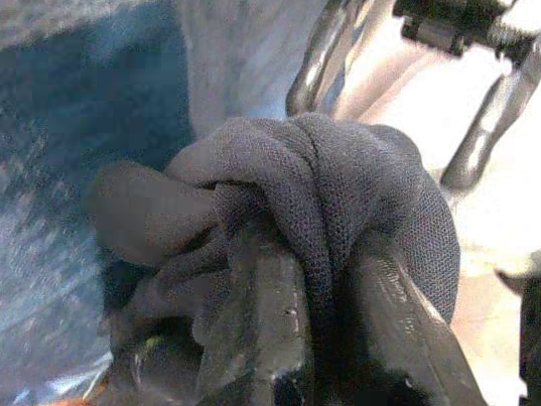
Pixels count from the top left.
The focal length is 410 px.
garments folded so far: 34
**Question:** what is distance of the spot at <357, 230> to the camera
Answer in a sentence.
**Answer:** The distance from the camera to the spot at <357, 230> is 7.7 cm.

**Question:** how much farther is the spot at <533, 244> compared to the spot at <4, 1>
Answer in a sentence.
**Answer:** Compared with the spot at <4, 1>, the spot at <533, 244> is farther from the lens by 13.2 cm.

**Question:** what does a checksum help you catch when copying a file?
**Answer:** It helps you catch data that got corrupted or changed during the copy.

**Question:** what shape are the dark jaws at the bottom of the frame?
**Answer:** Long and tapered

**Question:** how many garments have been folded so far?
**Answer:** 34 garments have been folded so far.

**Question:** Of the spot at <239, 173> and the spot at <76, 243>, which sits deeper in the scene? Answer in a sentence.
**Answer:** Between the spot at <239, 173> and the spot at <76, 243>, the object deeper in the scene is the spot at <76, 243>.

**Question:** Quick one: depth of the bunched grey garment located at <335, 186>? Answer in a sentence.
**Answer:** Along the camera's viewing axis, the bunched grey garment located at <335, 186> is 7.6 cm out.

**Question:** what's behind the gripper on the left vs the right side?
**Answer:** There's a blue, mottled area on the left and a pale cream or pinkish area on the right.

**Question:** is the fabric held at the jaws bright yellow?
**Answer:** No, it's dark grey.

